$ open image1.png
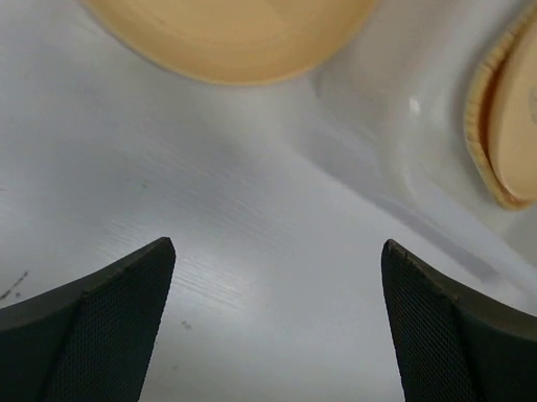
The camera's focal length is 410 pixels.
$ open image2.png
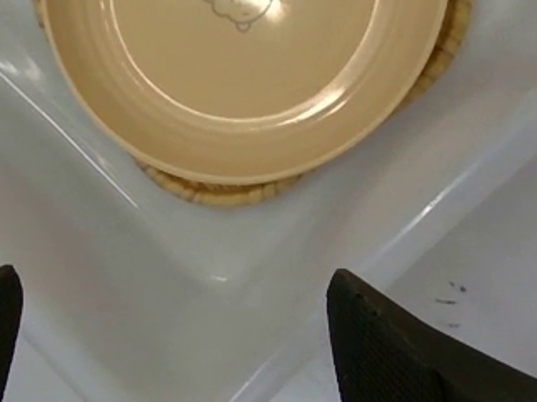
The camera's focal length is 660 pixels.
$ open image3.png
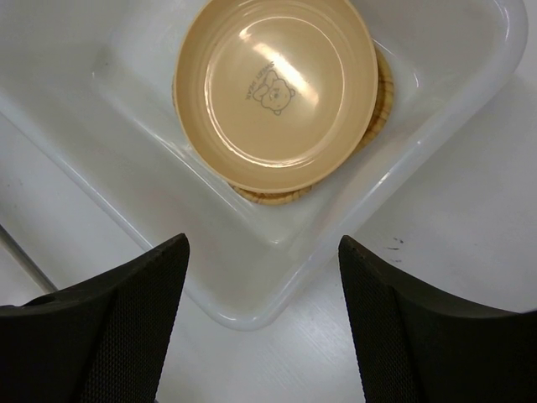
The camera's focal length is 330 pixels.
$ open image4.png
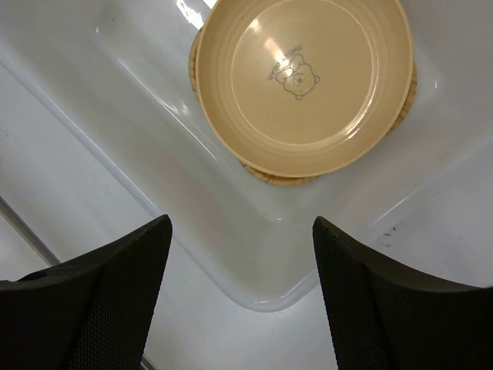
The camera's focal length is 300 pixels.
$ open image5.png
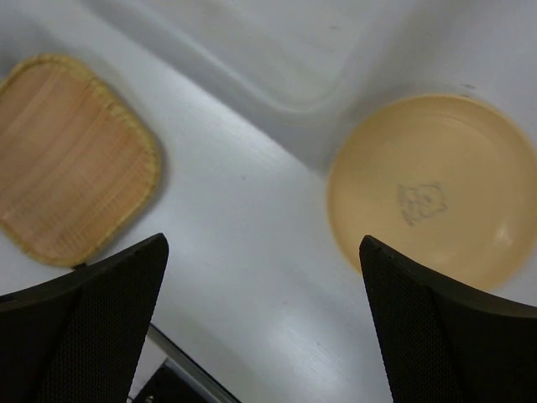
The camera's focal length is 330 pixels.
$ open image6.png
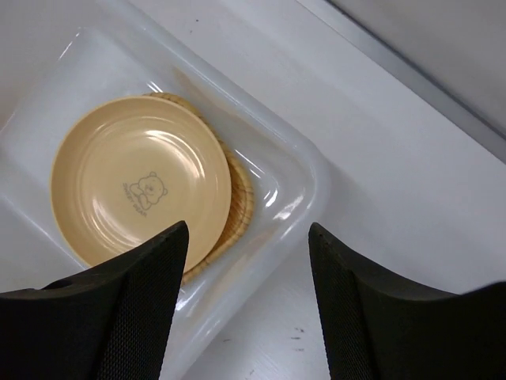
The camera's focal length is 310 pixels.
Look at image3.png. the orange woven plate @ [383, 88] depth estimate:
30 centimetres
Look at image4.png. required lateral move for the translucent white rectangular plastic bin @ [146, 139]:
left
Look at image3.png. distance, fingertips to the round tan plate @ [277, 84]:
22 centimetres
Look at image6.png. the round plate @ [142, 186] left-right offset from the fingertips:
12 centimetres left
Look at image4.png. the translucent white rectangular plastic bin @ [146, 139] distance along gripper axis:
15 centimetres
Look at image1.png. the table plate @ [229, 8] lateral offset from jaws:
3 centimetres left
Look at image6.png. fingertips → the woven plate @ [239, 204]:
19 centimetres
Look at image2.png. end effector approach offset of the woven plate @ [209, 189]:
15 centimetres
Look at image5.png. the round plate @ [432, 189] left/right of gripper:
right
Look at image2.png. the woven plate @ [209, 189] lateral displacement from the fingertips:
1 centimetre right
